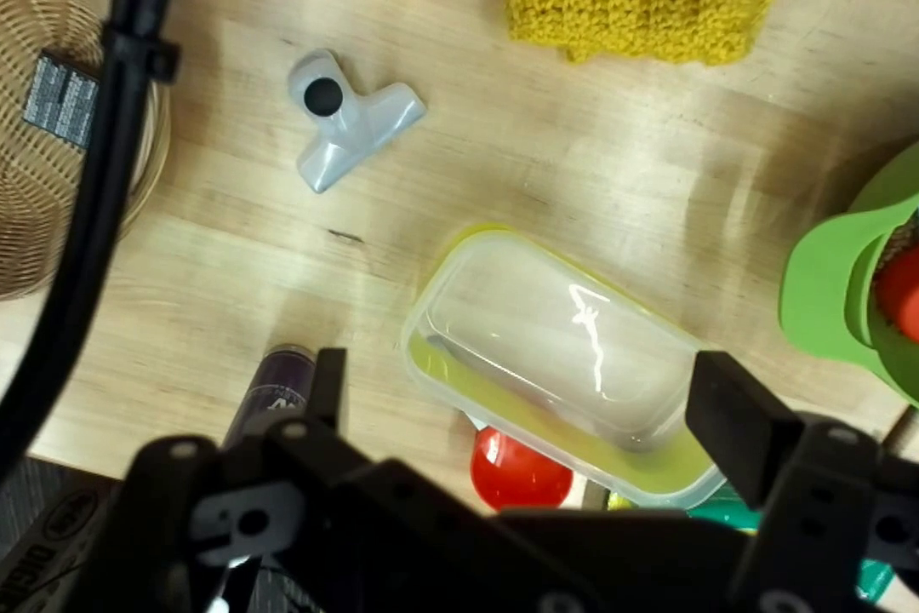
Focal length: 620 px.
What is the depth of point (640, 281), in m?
0.434
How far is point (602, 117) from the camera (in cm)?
39.3
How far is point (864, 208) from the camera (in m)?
0.348
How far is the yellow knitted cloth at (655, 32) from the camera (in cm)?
31.6
